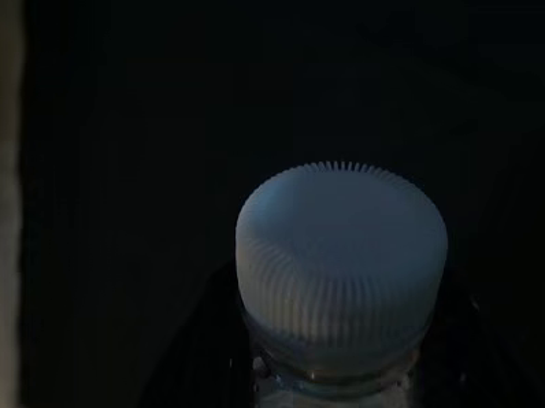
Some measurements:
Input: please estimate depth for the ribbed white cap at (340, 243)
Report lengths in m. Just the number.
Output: 0.071
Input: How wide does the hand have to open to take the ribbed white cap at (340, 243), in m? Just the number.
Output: 0.027
